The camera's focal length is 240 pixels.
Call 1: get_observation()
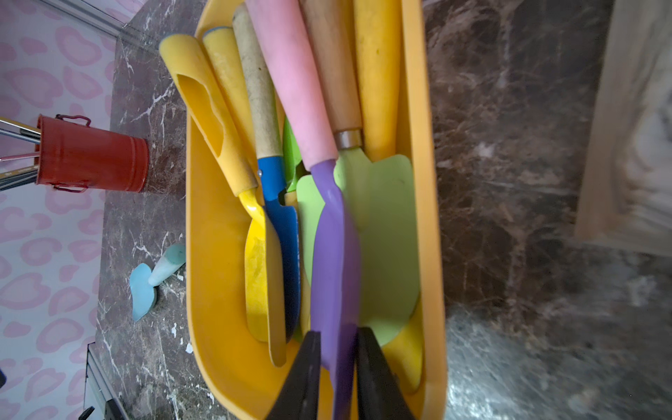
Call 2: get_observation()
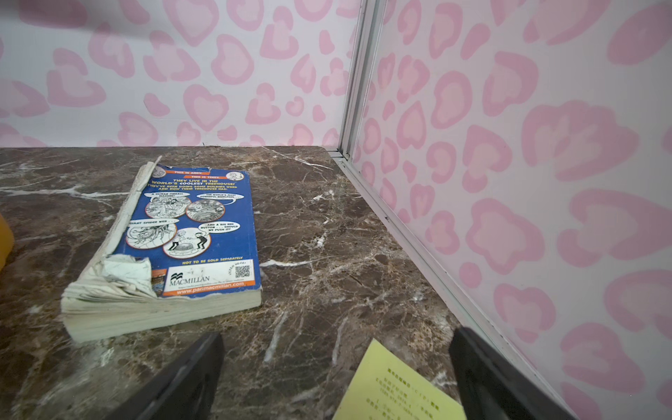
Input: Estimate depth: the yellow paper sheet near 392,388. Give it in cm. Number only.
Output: 18.1
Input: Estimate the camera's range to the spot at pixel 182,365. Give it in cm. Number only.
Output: 7.7
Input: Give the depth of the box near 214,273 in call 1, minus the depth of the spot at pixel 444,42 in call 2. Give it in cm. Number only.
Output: -16.4
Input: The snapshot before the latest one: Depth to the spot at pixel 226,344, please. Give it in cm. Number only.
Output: 16.2
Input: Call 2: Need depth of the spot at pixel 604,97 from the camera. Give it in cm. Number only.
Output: 20.4
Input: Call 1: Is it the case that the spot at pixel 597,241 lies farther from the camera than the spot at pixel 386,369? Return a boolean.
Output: true
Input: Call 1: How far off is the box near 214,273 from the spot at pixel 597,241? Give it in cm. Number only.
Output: 20.9
